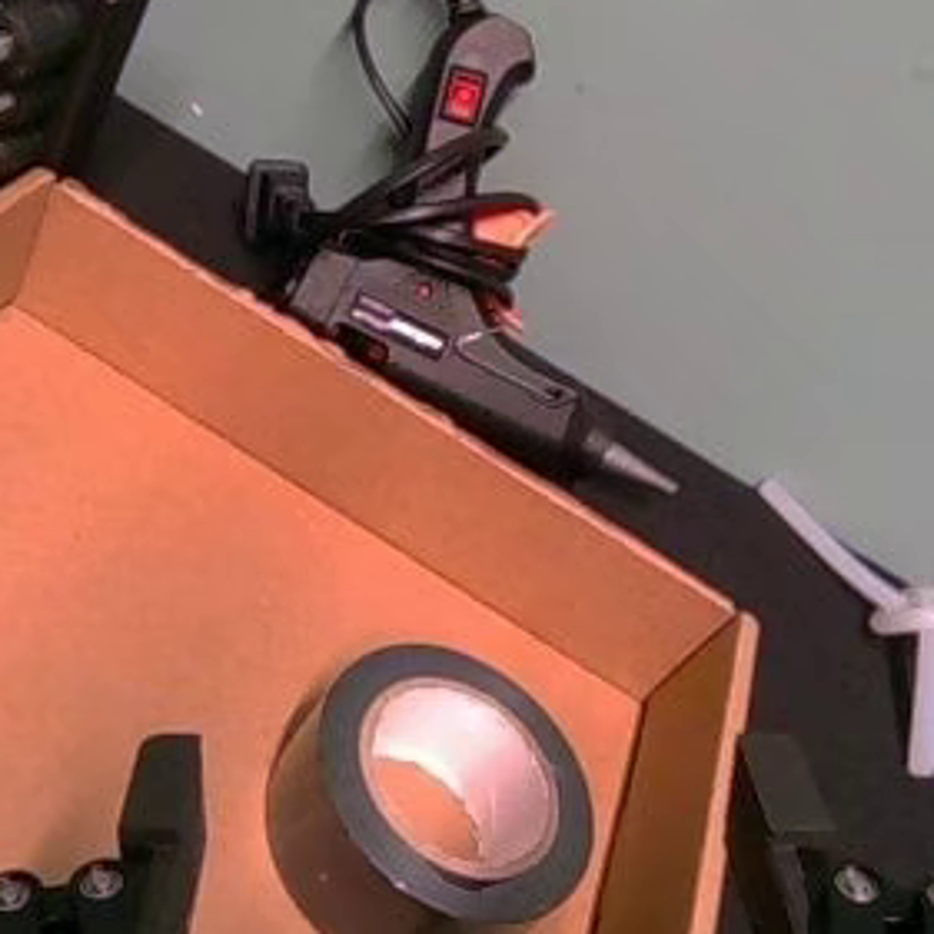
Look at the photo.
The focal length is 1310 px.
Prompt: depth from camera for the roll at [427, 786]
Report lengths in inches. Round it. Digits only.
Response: 11

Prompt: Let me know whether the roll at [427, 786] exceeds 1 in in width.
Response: Yes

